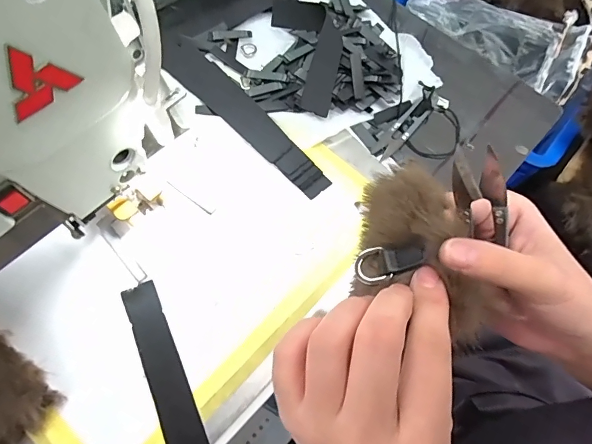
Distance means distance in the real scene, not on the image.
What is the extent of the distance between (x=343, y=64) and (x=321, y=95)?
49 mm

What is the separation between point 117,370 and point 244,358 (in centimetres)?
10.4

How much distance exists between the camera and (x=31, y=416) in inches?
12.11

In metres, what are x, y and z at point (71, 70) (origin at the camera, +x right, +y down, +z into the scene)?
(-0.113, -0.076, 0.202)

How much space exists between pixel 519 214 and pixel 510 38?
0.45m

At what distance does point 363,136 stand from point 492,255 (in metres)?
0.28

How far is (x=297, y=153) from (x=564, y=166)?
35.6 cm

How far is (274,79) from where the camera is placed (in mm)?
444

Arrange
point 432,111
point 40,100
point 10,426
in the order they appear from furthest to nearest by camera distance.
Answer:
point 432,111, point 10,426, point 40,100

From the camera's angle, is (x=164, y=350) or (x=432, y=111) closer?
(x=164, y=350)

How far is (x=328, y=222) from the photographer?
1.287 feet

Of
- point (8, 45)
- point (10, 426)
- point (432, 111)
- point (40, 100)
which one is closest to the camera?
point (8, 45)

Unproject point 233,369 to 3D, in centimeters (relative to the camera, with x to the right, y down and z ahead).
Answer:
(-5.2, 12.3, 33.6)

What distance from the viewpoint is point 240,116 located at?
427 mm

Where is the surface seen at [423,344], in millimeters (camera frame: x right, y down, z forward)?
(48, 47, 153)

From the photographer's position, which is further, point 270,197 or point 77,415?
point 270,197

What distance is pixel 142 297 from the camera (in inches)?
14.06

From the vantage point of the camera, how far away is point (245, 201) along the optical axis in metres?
0.40

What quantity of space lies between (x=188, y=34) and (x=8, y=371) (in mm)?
381

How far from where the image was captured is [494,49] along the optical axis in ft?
1.82

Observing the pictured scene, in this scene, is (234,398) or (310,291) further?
(310,291)

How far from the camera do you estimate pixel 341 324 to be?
154 millimetres

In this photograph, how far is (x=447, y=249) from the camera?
176 millimetres
